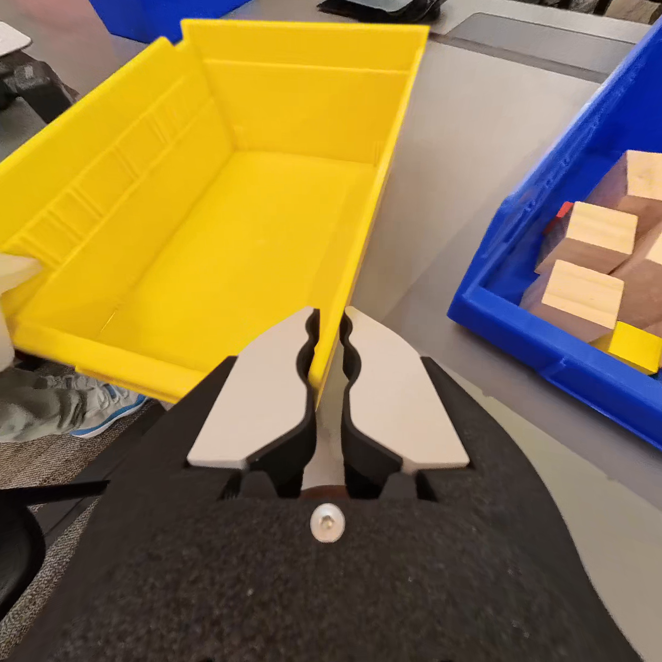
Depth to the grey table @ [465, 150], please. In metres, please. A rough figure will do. 0.30 m
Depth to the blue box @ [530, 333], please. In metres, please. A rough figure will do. 0.15 m
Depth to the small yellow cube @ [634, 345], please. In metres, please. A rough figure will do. 0.17 m
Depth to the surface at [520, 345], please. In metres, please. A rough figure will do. 0.16 m
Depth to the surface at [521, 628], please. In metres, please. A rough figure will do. 0.04 m
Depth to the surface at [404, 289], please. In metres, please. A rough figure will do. 0.23 m
